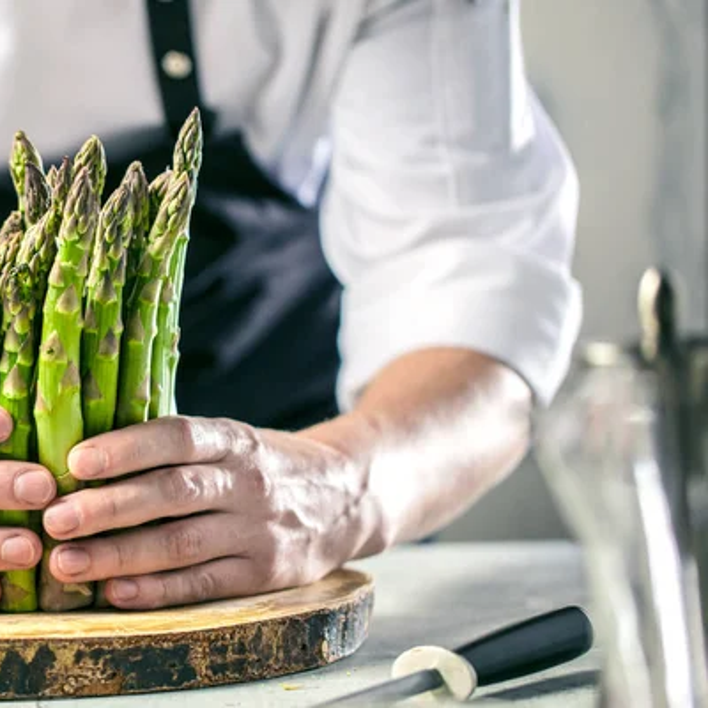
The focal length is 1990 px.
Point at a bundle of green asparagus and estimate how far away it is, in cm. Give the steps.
Pixel: (41, 310)
Edge pixels: (16, 611), (55, 165)
Size in pixels = √((55 − 16)² + (611 − 165)²) = 448 px
Actual size ≈ 21.6 cm
Depth = focal length × actual size ÷ size in pixels = 1990 × 21.6 ÷ 448 = 95.9 cm
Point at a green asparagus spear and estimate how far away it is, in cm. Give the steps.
Pixel: (66, 365)
Edge pixels: (52, 609), (84, 170)
Size in pixels = √((84 − 52)² + (609 − 170)²) = 440 px
Actual size ≈ 20.8 cm
Depth = focal length × actual size ÷ size in pixels = 1990 × 20.8 ÷ 440 = 94.1 cm
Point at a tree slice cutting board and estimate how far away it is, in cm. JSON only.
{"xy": [18, 643], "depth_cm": 88.6}
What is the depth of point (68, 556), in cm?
93.4
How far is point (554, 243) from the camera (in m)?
1.261
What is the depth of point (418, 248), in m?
1.260
